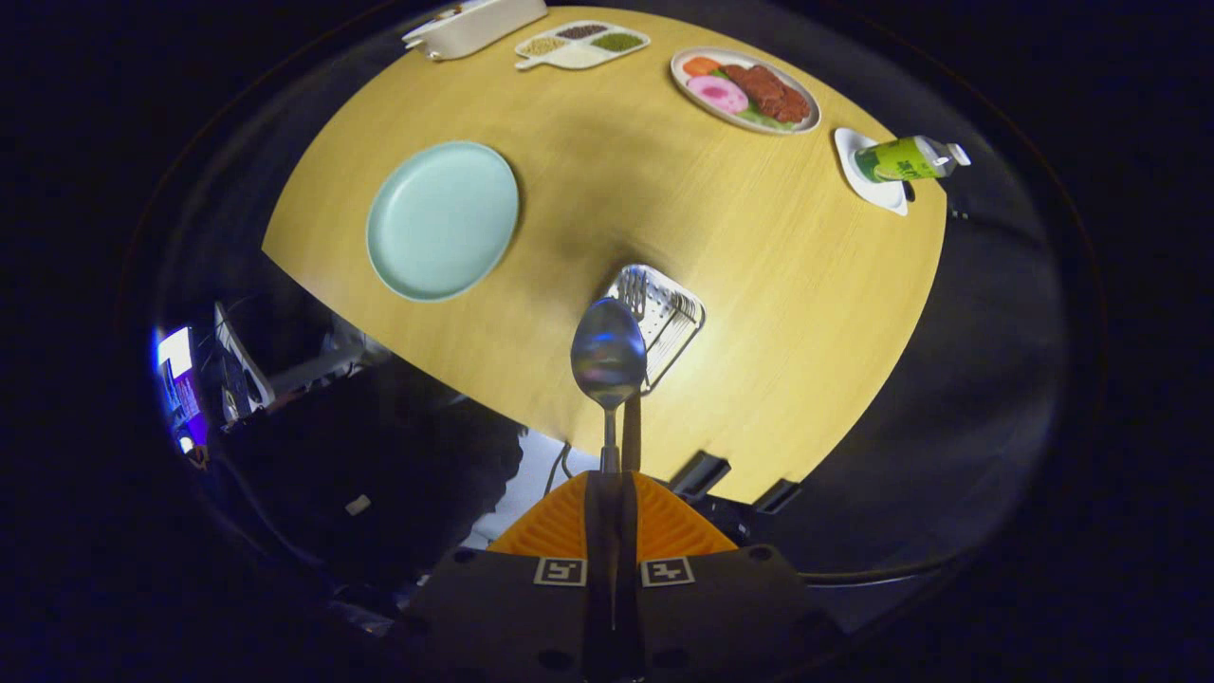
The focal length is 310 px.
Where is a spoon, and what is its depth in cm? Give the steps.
Position in the image: (604, 357)
Opposite edges: (579, 385), (639, 385)
Span in the image = 639 - 579 = 60 px
True span: about 3.1 cm
Distance = focal length * true span / span in the image = 310 * 3.1 / 60 = 16.0 cm
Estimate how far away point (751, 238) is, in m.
0.284
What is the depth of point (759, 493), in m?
0.393
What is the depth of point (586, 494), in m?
0.113
